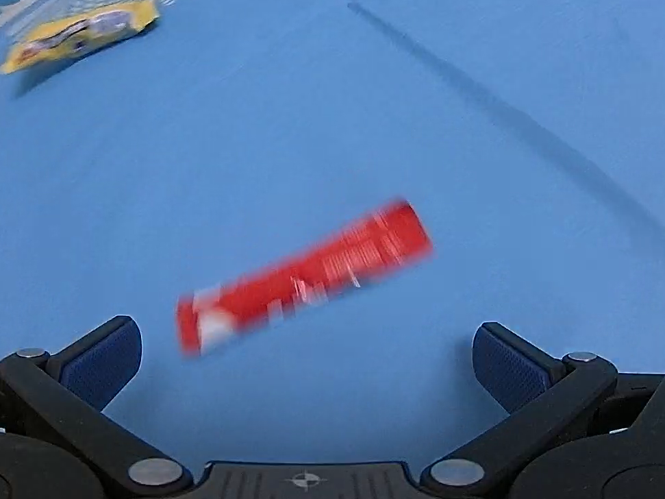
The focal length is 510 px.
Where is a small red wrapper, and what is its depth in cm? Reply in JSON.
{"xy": [386, 240], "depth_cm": 18.8}
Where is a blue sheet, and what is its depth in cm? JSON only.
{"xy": [580, 35], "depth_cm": 21.7}
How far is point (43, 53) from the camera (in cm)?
32.0
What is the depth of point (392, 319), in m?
0.170
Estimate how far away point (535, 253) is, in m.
0.167
